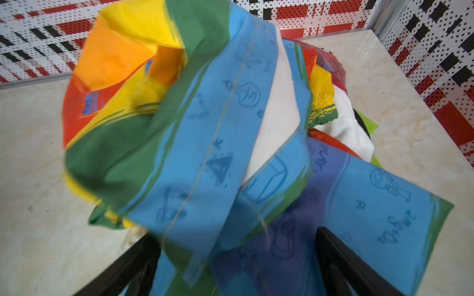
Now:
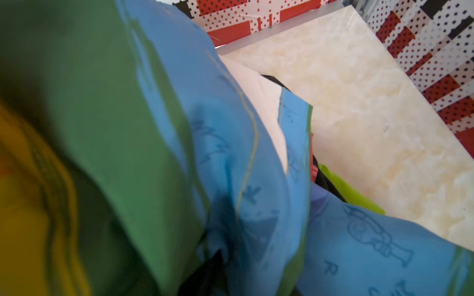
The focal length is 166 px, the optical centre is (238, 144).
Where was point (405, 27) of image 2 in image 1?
[404, 47]
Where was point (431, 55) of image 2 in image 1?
[418, 64]
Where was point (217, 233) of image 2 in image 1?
moved
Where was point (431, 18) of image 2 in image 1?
[419, 41]
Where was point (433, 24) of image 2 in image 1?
[420, 45]
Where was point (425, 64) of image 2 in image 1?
[415, 70]
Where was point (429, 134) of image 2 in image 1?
[409, 99]
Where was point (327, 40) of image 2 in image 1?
[353, 45]
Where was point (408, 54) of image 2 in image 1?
[405, 65]
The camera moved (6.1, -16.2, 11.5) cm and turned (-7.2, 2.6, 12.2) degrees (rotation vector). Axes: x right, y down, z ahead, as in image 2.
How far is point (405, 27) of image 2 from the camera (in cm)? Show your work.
Same point in image 1: (404, 47)
Lens distortion: small, but non-square pixels can throw off triangulation
Depth by eye ≈ 23.7 cm
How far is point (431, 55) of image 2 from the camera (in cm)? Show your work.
Same point in image 1: (418, 64)
Lens distortion: small, but non-square pixels can throw off triangulation
Depth by eye ≈ 21.7 cm
